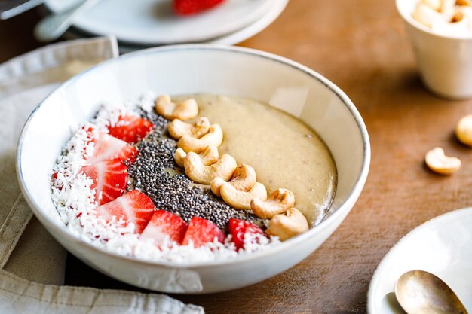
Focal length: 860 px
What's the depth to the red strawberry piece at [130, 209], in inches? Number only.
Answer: 15.6
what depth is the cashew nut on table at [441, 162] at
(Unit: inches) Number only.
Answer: 18.2
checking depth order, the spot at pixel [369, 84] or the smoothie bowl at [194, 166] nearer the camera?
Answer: smoothie bowl at [194, 166]
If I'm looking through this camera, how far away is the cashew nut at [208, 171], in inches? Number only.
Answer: 16.5
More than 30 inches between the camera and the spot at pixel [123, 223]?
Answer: No.
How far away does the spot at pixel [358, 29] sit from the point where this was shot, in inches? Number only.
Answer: 23.0
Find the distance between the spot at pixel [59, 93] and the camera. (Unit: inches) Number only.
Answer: 17.6
